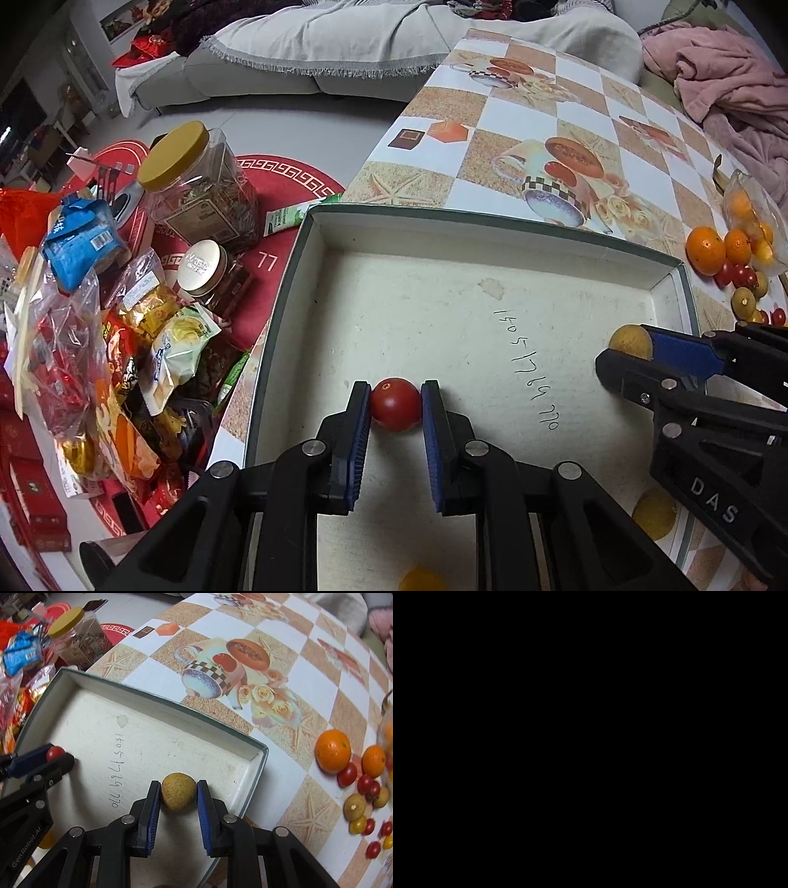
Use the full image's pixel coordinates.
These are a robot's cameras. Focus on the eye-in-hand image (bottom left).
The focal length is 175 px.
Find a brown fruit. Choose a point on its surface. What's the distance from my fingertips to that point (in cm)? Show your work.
Where the fingertips would meet: pixel (179, 790), depth ≈ 12.9 cm
Brown fruit: pixel (178, 793), depth ≈ 10.3 cm
Forward = object depth - fingertip depth = 10.3 - 12.9 = -2.6 cm
Right of the fingertips ≈ -0.1 cm
Down from the fingertips ≈ -0.6 cm
Straight-line distance = sqrt(forward^2 + right^2 + down^2) = sqrt((-2.6)^2 + (-0.1)^2 + (-0.6)^2) = 2.7 cm
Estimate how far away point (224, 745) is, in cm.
12.8
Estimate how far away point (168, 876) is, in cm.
10.9
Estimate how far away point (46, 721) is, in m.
0.154
